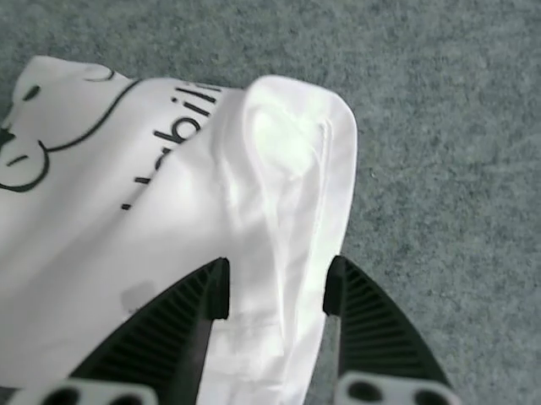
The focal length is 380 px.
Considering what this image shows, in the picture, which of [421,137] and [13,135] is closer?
[13,135]

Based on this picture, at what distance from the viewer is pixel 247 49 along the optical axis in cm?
21.4

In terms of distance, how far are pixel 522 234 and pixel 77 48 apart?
259 mm

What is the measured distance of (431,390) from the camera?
75 millimetres

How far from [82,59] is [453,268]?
0.228 meters

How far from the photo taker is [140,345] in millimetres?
83

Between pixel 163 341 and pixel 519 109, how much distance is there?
0.212 meters

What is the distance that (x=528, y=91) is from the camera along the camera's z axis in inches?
8.15

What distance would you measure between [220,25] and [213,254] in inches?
5.56

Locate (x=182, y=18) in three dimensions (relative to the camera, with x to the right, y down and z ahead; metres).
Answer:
(-0.054, -0.106, 0.218)

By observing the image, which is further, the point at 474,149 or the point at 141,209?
the point at 474,149

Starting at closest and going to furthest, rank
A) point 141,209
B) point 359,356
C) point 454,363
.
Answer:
point 359,356
point 141,209
point 454,363

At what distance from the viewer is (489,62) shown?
0.211 m

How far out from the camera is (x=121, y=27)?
21.8cm

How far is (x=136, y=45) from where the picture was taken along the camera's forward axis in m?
0.216

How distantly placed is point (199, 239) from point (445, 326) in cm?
12.7

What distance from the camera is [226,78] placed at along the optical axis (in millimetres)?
211

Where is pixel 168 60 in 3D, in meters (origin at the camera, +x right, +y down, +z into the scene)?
(-0.060, -0.080, 0.213)

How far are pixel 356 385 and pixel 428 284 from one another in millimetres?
131

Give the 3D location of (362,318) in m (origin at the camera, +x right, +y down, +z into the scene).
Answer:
(0.021, 0.029, 0.095)

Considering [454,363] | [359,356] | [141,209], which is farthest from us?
[454,363]

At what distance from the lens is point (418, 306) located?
0.187 meters

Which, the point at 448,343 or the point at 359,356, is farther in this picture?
the point at 448,343
